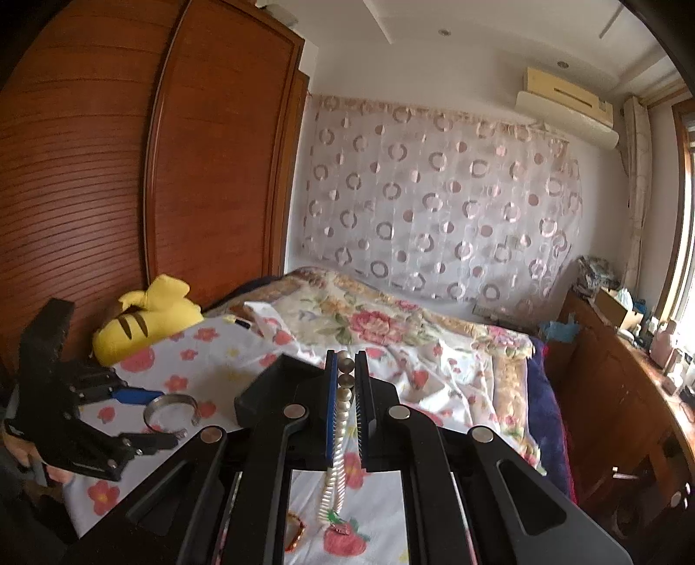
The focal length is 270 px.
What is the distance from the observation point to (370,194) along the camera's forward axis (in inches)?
80.17

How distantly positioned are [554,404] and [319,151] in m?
2.376

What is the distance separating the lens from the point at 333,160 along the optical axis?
2.058m

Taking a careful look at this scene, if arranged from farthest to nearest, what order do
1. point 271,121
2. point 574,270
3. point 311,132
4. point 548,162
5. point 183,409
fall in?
point 311,132, point 574,270, point 548,162, point 271,121, point 183,409

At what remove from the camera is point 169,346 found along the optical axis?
1.445 feet

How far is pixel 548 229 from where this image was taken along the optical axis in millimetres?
1530

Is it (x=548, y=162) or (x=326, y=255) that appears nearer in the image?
(x=548, y=162)

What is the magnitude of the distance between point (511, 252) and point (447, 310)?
0.707 meters

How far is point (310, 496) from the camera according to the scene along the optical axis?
0.246m

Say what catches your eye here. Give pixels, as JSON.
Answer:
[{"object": "cream bead necklace", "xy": [337, 456]}, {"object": "wooden wardrobe", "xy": [109, 174]}]

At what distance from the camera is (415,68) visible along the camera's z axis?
1540mm

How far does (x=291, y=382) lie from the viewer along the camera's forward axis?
0.408 meters

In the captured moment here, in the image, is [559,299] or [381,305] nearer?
[381,305]

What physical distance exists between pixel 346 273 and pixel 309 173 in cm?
95.2

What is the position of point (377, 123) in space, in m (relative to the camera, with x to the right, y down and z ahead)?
(0.250, -1.354, 1.818)

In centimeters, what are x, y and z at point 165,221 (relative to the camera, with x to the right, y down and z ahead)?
(-65.5, -26.1, 78.5)

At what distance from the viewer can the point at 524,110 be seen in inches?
50.74

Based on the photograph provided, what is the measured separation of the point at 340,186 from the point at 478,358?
1705mm
